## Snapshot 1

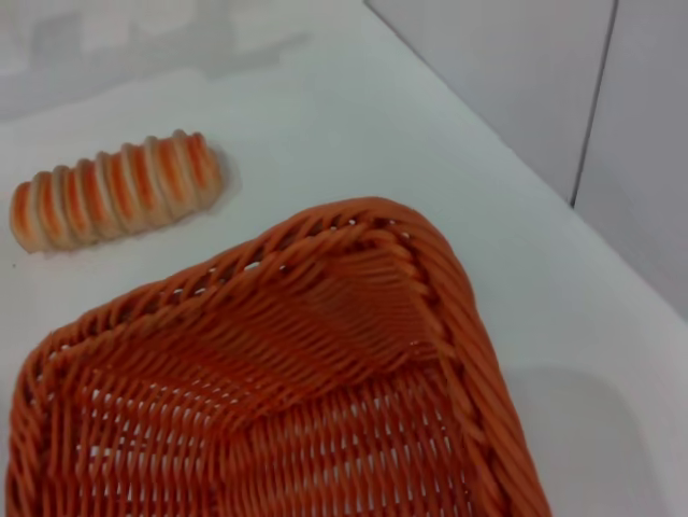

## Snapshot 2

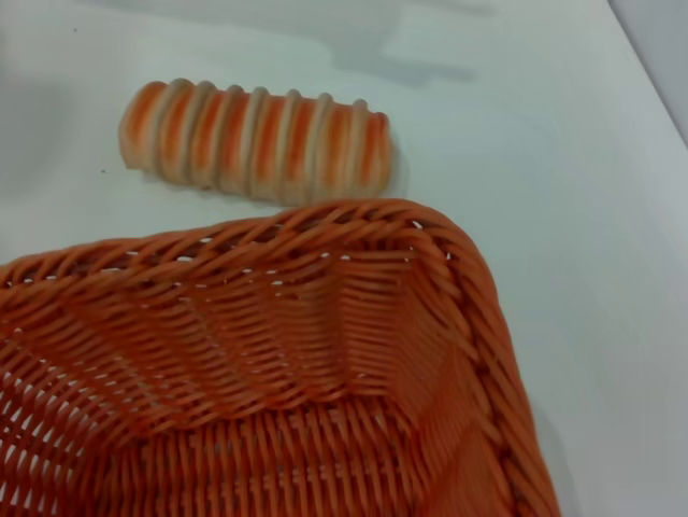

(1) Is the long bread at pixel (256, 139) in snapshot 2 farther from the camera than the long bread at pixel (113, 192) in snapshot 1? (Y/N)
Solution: N.
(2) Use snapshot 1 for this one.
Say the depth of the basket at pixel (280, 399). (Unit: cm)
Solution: 34cm.
